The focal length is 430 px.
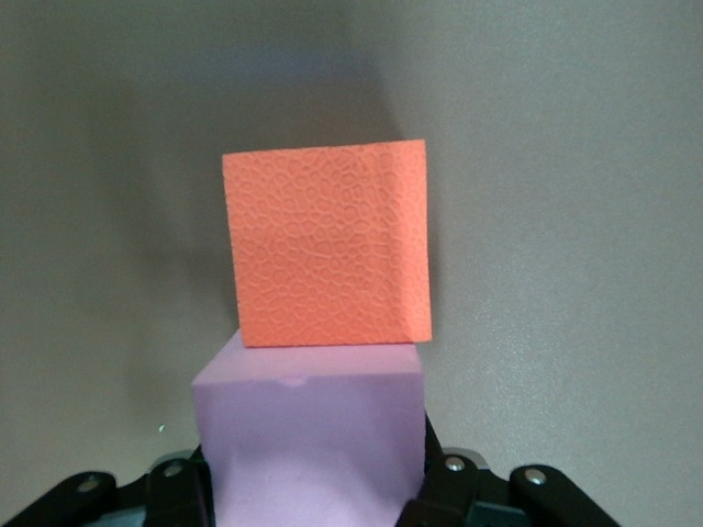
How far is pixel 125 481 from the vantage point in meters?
0.214

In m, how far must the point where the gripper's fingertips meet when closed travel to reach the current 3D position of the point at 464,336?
0.070

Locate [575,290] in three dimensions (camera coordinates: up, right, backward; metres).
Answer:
(-0.011, 0.093, -0.179)

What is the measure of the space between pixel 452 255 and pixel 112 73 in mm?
168

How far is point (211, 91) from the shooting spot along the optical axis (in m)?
0.182

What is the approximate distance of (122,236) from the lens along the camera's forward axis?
19.5 centimetres

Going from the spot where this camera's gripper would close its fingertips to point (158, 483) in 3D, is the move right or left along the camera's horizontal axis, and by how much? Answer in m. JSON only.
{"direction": "left", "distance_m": 0.038}

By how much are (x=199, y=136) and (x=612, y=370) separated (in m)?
0.206

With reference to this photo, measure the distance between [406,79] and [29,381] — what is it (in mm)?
232

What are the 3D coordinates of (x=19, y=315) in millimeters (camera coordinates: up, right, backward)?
(-25, -165, -207)

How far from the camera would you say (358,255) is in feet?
0.407

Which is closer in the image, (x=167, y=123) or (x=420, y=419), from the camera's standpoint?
(x=420, y=419)

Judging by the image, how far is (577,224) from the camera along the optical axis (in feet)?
0.572

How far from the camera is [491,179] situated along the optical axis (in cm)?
17.5

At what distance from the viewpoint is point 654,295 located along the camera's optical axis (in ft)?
0.575

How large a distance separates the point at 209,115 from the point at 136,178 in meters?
0.044

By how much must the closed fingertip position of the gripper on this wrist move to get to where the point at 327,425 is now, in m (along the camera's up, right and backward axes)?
(0.020, 0.004, 0.058)

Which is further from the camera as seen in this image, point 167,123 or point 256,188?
point 167,123

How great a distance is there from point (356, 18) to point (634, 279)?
0.515ft

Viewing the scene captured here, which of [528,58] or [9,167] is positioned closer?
[528,58]

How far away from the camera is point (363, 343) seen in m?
0.128

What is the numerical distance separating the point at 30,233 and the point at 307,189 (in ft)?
0.525

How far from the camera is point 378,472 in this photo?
10.8 cm

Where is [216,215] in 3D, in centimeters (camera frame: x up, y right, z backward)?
(2.2, -6.1, -18.9)

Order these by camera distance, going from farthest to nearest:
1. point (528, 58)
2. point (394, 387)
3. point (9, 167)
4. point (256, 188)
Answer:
point (9, 167) → point (528, 58) → point (256, 188) → point (394, 387)

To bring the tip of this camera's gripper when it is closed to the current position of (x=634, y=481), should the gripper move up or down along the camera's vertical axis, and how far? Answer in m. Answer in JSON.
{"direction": "down", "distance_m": 0.037}

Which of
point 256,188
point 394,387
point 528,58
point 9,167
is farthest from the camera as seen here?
point 9,167
